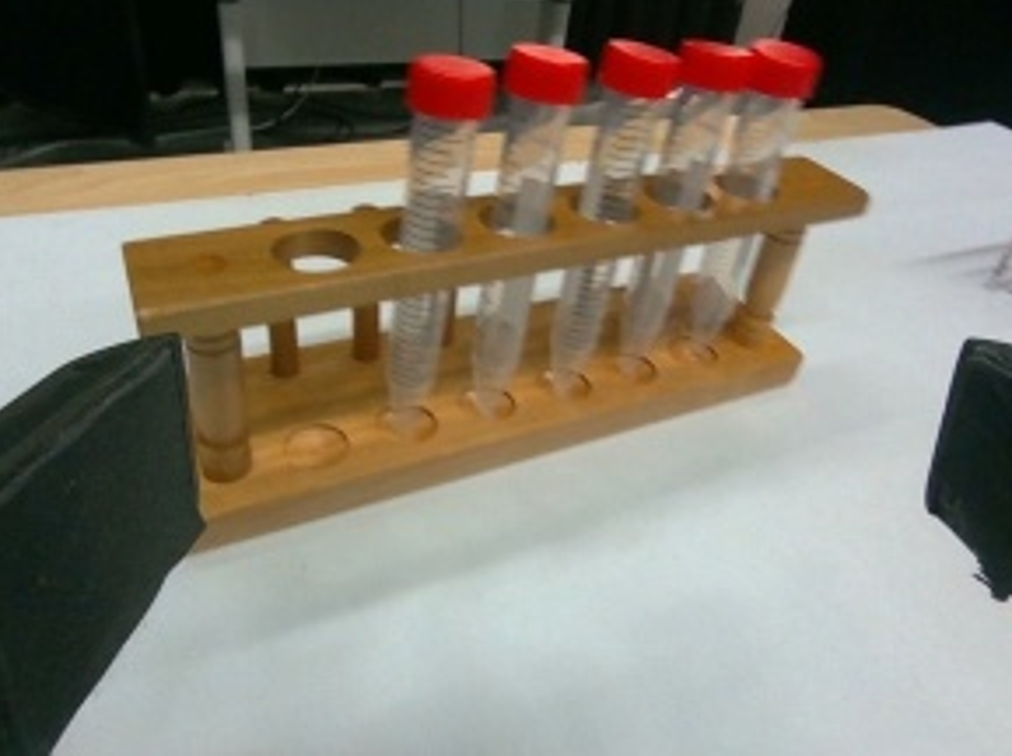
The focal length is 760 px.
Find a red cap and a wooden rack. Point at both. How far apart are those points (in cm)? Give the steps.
Red cap: at (449, 82), depth ≈ 18.4 cm
Wooden rack: at (306, 456), depth ≈ 23.6 cm
Gap across the image ≈ 11.0 cm
Depth gap = 23.6 − 18.4 = 5.2 cm
Straight-line distance = √(gap across the image² + depth gap²) = √(11.0² + 5.2²) = 12.2 cm
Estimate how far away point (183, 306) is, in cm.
17.4
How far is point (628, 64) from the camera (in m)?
0.209
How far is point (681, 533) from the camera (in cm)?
24.5
